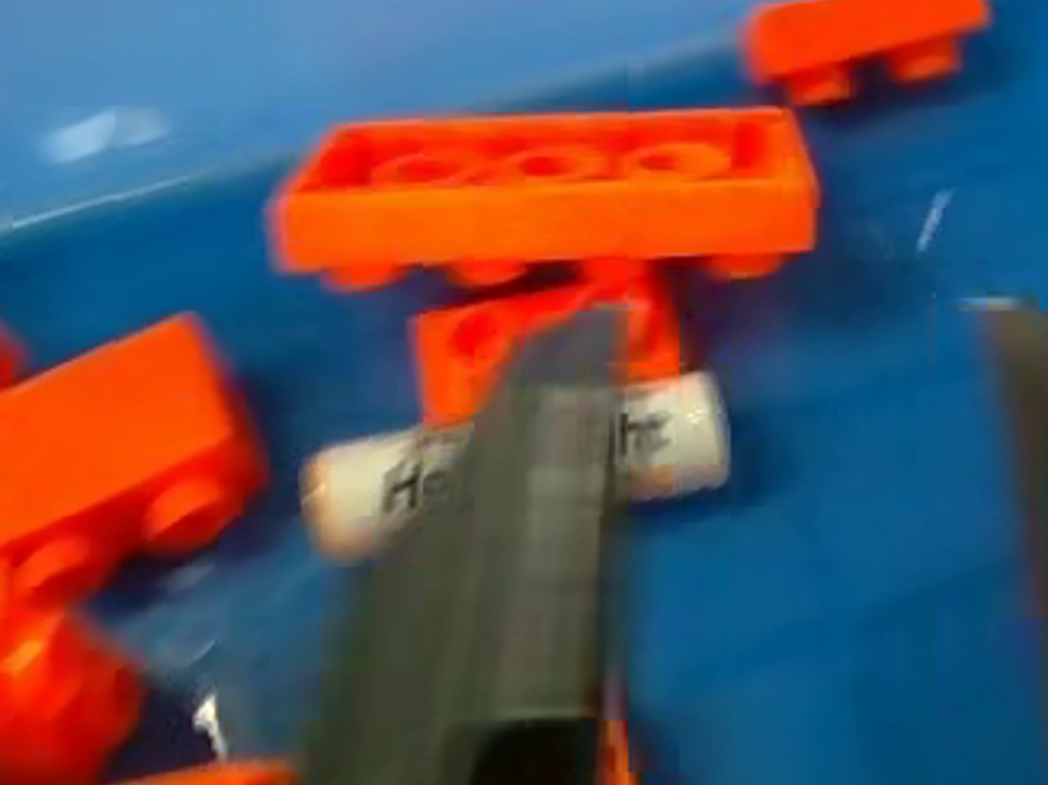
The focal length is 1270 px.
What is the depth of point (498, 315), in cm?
15.8
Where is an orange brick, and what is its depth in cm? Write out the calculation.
Pixel: (120, 453)
Opposite edges: (51, 373), (130, 548)
Size in the image = √((130 − 51)² + (548 − 373)²) = 192 px
True size ≈ 2.3 cm
Depth = focal length × true size ÷ size in the image = 1270 × 2.3 ÷ 192 = 15.2 cm
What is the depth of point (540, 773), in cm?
6.2
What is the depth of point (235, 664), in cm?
14.8
